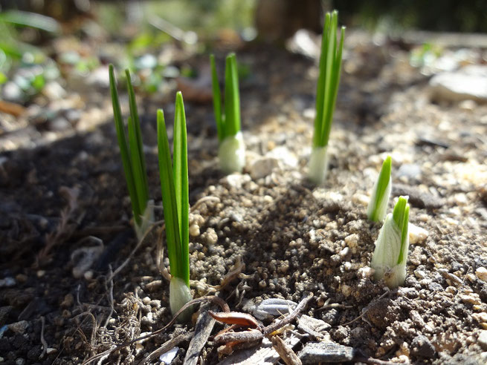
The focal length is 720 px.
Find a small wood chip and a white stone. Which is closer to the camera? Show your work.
Small wood chip: at (326, 353), depth ≈ 23.0 cm
White stone: at (263, 167), depth ≈ 30.3 cm
Compare the depths: 23.0 < 30.3
Answer: small wood chip
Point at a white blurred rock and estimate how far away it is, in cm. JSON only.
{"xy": [283, 156], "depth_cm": 32.0}
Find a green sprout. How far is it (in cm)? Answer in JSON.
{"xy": [175, 205], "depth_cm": 23.0}
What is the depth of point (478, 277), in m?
0.24
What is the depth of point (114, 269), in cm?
27.2
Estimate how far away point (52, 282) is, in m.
0.27
